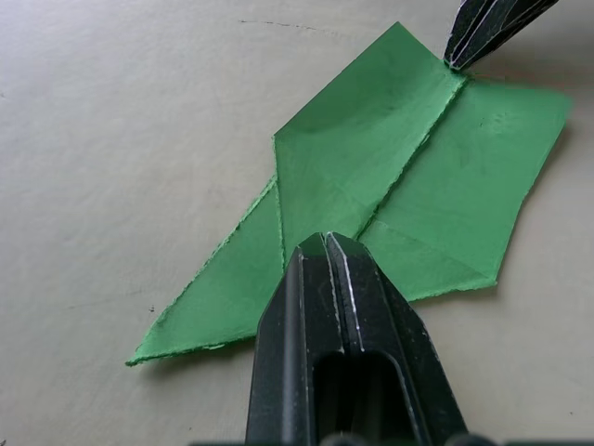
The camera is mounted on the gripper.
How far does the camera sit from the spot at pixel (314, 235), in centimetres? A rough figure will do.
Around 10 centimetres
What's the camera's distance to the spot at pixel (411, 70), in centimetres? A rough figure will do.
Around 14 centimetres
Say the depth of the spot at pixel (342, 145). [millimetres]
Around 123 millimetres
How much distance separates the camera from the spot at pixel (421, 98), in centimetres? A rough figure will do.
Around 14 centimetres
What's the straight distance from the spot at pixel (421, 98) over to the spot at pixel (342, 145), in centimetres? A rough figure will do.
Around 4 centimetres
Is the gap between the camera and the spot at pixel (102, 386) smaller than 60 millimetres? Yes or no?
No
